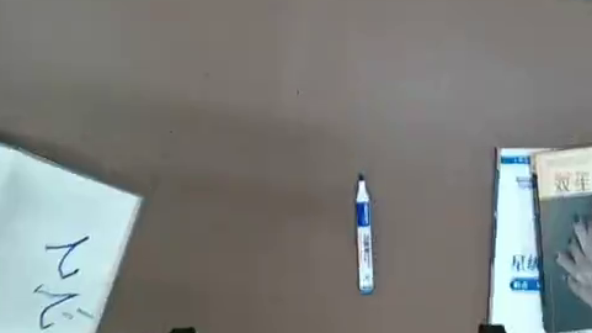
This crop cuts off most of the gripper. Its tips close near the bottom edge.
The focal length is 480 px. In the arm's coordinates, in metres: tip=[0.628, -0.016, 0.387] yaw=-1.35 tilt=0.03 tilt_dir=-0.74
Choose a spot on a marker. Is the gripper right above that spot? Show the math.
Marker: at (363, 234)
Spot straight below the gripper: (353, 176)
Gap right in the image ≈ 0.011 m
Gap up in the image ≈ -0.066 m
Image right, in the arm's axes = (cos(yaw), sin(yaw)) = (cos(-1.35), sin(-1.35)) = (0.219, -0.976)
Image up, in the arm's axes = (-sin(yaw), cos(yaw)) = (0.976, 0.219)
Move = gap right * image right + gap up * image up = 0.011 * (0.219, -0.976) + (-0.066) * (0.976, 0.219) = (-0.062, -0.025) m
New position = tip + move = (0.628, -0.016) + (-0.062, -0.025) = (0.566, -0.041) m
Distance to move = sqrt((-0.062)^2 + (-0.025)^2) = 0.067 m
Lined up (within 0.02 m)? 0.067 >= 0.02, so no
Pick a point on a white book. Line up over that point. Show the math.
White book: at (513, 270)
Spot straight below the gripper: (353, 176)
Gap right in the image ≈ 0.182 m
Gap up in the image ≈ -0.111 m
Image right, in the arm's axes = (cos(yaw), sin(yaw)) = (cos(-1.35), sin(-1.35)) = (0.219, -0.976)
Image up, in the arm's axes = (-sin(yaw), cos(yaw)) = (0.976, 0.219)
Move = gap right * image right + gap up * image up = 0.182 * (0.219, -0.976) + (-0.111) * (0.976, 0.219) = (-0.068, -0.202) m
New position = tip + move = (0.628, -0.016) + (-0.068, -0.202) = (0.560, -0.218) m
Distance to move = sqrt((-0.068)^2 + (-0.202)^2) = 0.213 m
Lined up before the move (within 0.02 m)? 0.213 >= 0.02, so no
